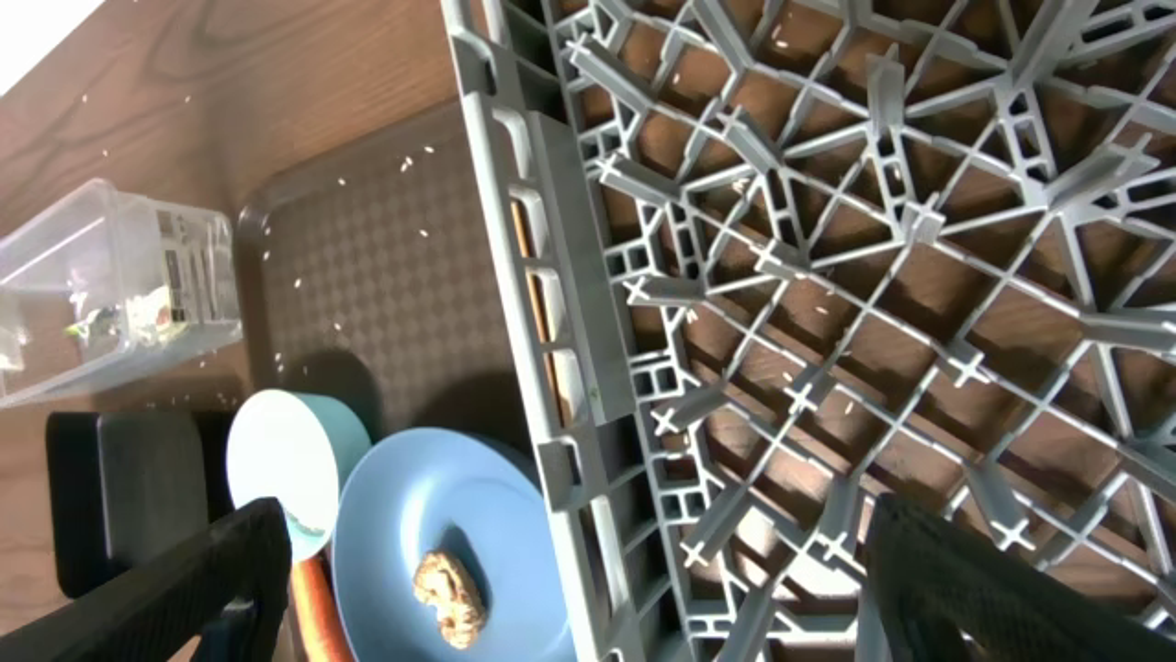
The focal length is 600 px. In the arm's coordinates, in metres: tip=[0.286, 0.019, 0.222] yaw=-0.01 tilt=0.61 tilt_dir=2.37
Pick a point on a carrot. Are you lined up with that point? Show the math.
Carrot: at (307, 587)
Spot straight below the gripper: (793, 389)
Error right in the image ≈ -0.347 m
Error up in the image ≈ -0.169 m
Image right, in the arm's axes = (cos(yaw), sin(yaw)) = (cos(-0.01), sin(-0.01)) = (1.000, -0.010)
Image up, in the arm's axes = (-sin(yaw), cos(yaw)) = (0.010, 1.000)
Move = error right × image right + error up × image up = -0.347 × (1.000, -0.010) + (-0.169) × (0.010, 1.000) = (-0.349, -0.166) m
New position = tip + move = (0.286, 0.019) + (-0.349, -0.166) = (-0.063, -0.147) m
Length of the move = √((-0.349)² + (-0.166)²) = 0.386 m
Lined up (within 0.02 m)? 0.386 ≥ 0.02, so no
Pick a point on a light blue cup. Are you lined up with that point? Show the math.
Light blue cup: at (300, 442)
Spot straight below the gripper: (793, 389)
Error right in the image ≈ -0.338 m
Error up in the image ≈ -0.055 m
Image right, in the arm's axes = (cos(yaw), sin(yaw)) = (cos(-0.01), sin(-0.01)) = (1.000, -0.010)
Image up, in the arm's axes = (-sin(yaw), cos(yaw)) = (0.010, 1.000)
Move = error right × image right + error up × image up = -0.338 × (1.000, -0.010) + (-0.055) × (0.010, 1.000) = (-0.339, -0.052) m
New position = tip + move = (0.286, 0.019) + (-0.339, -0.052) = (-0.053, -0.033) m
Length of the move = √((-0.339)² + (-0.052)²) = 0.343 m
Lined up (within 0.02 m)? 0.343 ≥ 0.02, so no
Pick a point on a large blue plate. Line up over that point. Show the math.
Large blue plate: at (438, 493)
Spot straight below the gripper: (793, 389)
Error right in the image ≈ -0.222 m
Error up in the image ≈ -0.081 m
Image right, in the arm's axes = (cos(yaw), sin(yaw)) = (cos(-0.01), sin(-0.01)) = (1.000, -0.010)
Image up, in the arm's axes = (-sin(yaw), cos(yaw)) = (0.010, 1.000)
Move = error right × image right + error up × image up = -0.222 × (1.000, -0.010) + (-0.081) × (0.010, 1.000) = (-0.223, -0.079) m
New position = tip + move = (0.286, 0.019) + (-0.223, -0.079) = (0.063, -0.060) m
Length of the move = √((-0.223)² + (-0.079)²) = 0.237 m
Lined up before moving (within 0.02 m)? 0.237 ≥ 0.02, so no
